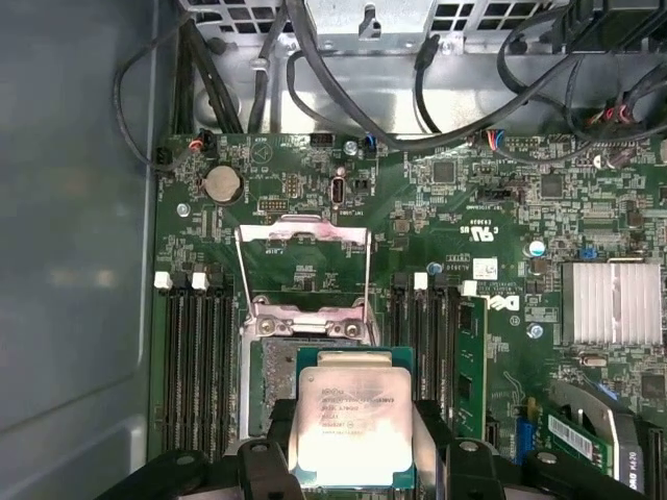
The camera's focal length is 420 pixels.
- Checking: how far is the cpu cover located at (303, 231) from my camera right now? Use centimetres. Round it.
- 23 cm
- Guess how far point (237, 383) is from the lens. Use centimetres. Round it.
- 23 cm
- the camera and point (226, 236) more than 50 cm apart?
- No
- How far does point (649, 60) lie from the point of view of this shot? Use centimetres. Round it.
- 21 cm
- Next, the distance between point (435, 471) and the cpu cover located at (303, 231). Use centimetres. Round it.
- 14 cm
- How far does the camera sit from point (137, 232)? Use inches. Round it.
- 9 in
